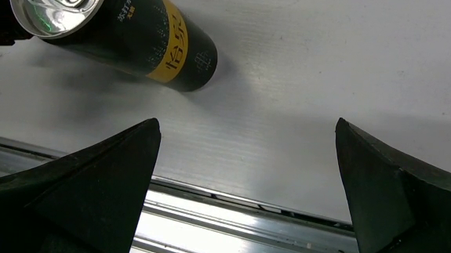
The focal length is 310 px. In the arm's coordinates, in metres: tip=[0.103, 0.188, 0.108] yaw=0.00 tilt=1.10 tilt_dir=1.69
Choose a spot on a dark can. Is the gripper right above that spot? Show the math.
Dark can: at (149, 34)
Spot straight below the gripper: (282, 140)
Gap right in the image ≈ -0.056 m
Gap up in the image ≈ 0.053 m
Image right, in the arm's axes = (cos(yaw), sin(yaw)) = (cos(0.00), sin(0.00)) = (1.000, 0.000)
Image up, in the arm's axes = (-sin(yaw), cos(yaw)) = (0.000, 1.000)
Move = gap right × image right + gap up × image up = -0.056 × (1.000, 0.000) + 0.053 × (0.000, 1.000) = (-0.056, 0.053) m
Target = tip + move = (0.103, 0.188) + (-0.056, 0.053) = (0.047, 0.241) m
Distance to move = √((-0.056)² + 0.053²) = 0.077 m
Lined up (within 0.02 m)? 0.077 ≥ 0.02, so no
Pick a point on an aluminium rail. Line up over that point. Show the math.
Aluminium rail: at (235, 229)
Spot straight below the gripper: (282, 140)
Gap right in the image ≈ -0.039 m
Gap up in the image ≈ -0.070 m
Image right, in the arm's axes = (cos(yaw), sin(yaw)) = (cos(0.00), sin(0.00)) = (1.000, 0.000)
Image up, in the arm's axes = (-sin(yaw), cos(yaw)) = (0.000, 1.000)
Move = gap right × image right + gap up × image up = -0.039 × (1.000, 0.000) + (-0.070) × (0.000, 1.000) = (-0.039, -0.070) m
Target = tip + move = (0.103, 0.188) + (-0.039, -0.070) = (0.064, 0.118) m
Distance to move = √((-0.039)² + (-0.070)²) = 0.080 m
Lined up already (within 0.02 m)? 0.080 ≥ 0.02, so no
